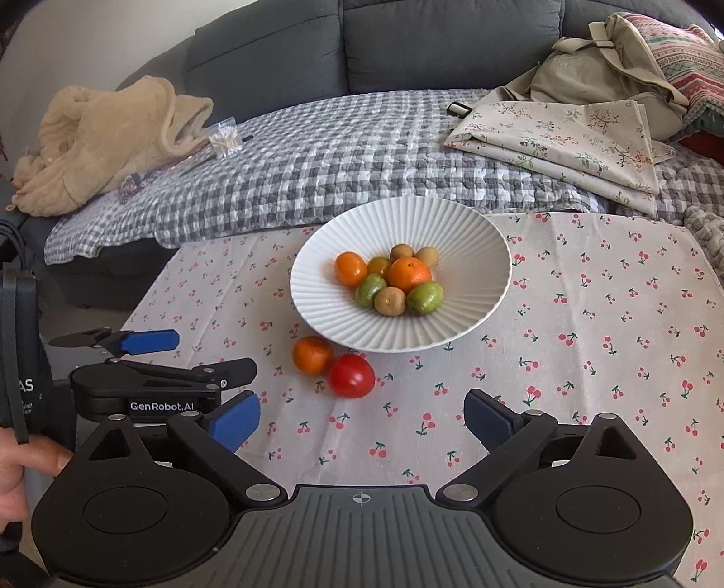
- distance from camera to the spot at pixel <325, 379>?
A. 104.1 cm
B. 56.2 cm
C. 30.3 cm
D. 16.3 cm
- C
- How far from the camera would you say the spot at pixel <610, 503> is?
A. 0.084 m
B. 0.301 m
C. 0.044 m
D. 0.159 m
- C
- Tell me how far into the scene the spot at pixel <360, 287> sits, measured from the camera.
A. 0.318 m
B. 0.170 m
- A
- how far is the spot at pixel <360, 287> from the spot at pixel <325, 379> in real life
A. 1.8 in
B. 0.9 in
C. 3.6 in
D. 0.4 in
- C
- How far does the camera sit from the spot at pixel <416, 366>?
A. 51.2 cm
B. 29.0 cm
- B
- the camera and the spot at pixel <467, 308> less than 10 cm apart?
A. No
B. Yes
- A
